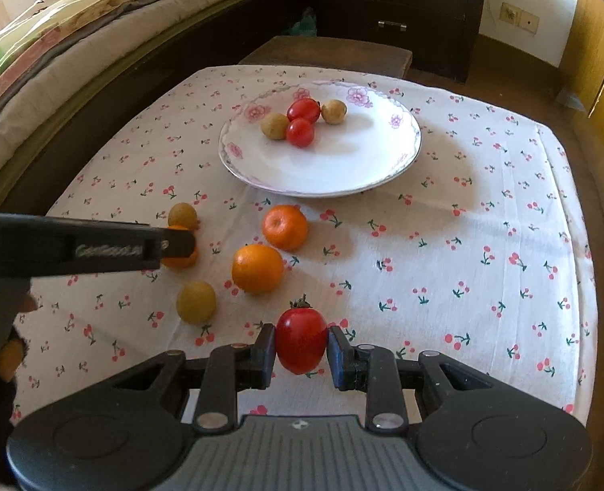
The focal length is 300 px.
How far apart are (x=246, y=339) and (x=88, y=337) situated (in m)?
0.144

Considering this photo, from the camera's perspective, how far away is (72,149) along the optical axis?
30.8 centimetres

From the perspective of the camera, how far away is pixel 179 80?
1.490ft

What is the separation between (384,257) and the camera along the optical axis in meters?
0.215

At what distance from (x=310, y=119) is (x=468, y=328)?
0.783 ft

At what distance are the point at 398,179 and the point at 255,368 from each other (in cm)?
21.5

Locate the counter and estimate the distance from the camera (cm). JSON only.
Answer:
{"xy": [477, 233], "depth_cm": 21.8}

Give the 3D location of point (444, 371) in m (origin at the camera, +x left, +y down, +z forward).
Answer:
(-0.044, 0.038, 0.079)

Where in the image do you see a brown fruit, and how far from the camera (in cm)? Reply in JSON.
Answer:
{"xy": [195, 303], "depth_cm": 18.9}

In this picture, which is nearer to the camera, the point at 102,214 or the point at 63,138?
the point at 102,214

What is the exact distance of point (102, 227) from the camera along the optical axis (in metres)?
0.096

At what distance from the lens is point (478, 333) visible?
0.176 meters

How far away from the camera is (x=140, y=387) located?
0.071 m

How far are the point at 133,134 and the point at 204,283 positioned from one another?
0.921 feet

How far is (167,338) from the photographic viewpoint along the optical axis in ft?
0.641

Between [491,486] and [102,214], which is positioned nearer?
[491,486]

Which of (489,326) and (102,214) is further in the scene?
(102,214)

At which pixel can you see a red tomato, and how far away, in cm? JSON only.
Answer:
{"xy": [301, 340], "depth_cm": 13.2}

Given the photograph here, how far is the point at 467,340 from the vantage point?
17.5cm

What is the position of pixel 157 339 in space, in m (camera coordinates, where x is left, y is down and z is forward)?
(0.107, 0.068, 0.195)

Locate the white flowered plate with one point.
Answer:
(377, 177)
